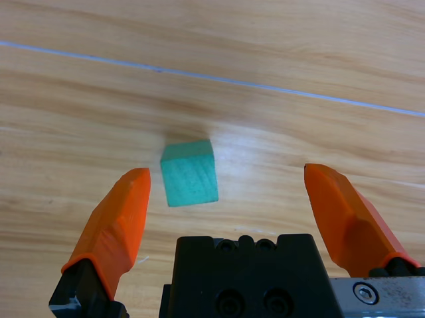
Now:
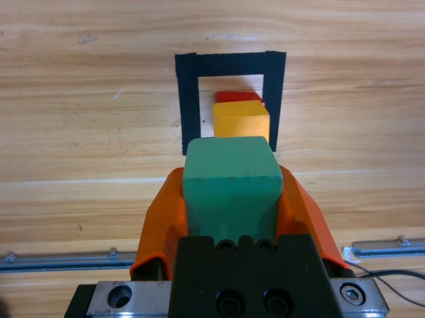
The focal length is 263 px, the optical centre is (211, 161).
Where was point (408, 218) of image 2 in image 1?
out of view
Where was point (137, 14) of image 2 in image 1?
hidden
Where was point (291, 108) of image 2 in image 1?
hidden
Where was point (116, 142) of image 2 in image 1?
[130, 295]
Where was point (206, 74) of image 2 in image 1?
hidden
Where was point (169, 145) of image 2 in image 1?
hidden
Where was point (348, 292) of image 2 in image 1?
on the gripper
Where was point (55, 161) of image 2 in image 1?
hidden
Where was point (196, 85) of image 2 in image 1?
hidden
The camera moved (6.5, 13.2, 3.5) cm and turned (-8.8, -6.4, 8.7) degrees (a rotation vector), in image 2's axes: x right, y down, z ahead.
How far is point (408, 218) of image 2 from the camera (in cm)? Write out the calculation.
Same point in image 1: out of view, so can't triangulate
Estimated depth ≈ 33.9 cm
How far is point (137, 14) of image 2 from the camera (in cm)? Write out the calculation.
Same point in image 1: hidden, so can't triangulate
Estimated depth ≈ 22.2 cm
